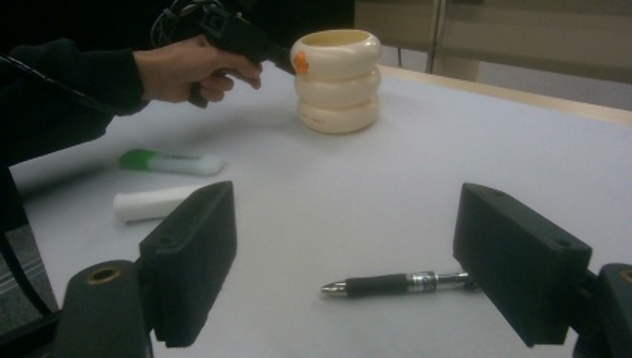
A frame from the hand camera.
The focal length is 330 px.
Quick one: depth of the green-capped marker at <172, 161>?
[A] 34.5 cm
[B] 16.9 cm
A
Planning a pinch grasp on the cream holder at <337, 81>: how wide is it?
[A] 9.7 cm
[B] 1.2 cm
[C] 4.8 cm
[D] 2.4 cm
A
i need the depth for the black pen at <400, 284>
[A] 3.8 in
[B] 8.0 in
B
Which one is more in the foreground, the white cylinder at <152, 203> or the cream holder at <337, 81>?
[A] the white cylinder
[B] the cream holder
A
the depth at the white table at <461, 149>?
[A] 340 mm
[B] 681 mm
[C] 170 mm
A
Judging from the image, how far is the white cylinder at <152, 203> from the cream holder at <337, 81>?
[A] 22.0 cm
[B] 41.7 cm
A
